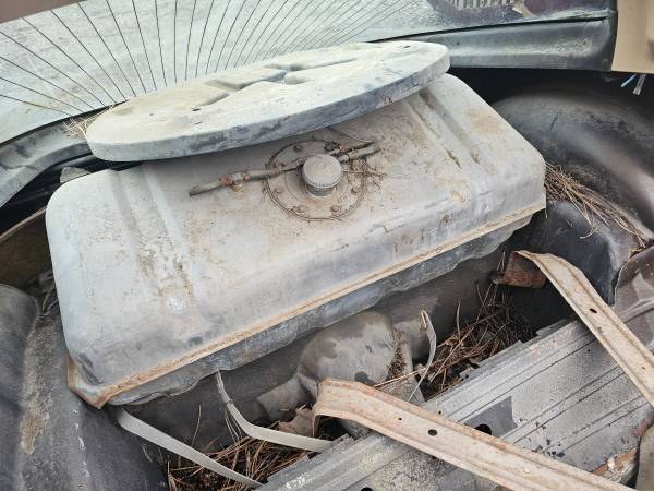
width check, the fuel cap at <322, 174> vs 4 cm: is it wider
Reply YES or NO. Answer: YES.
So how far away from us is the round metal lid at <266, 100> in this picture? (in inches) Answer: 40.5
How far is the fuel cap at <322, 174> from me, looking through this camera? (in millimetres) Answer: 1099
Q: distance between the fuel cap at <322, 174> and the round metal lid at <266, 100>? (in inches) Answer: 5.8
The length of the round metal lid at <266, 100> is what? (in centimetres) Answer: 55.5
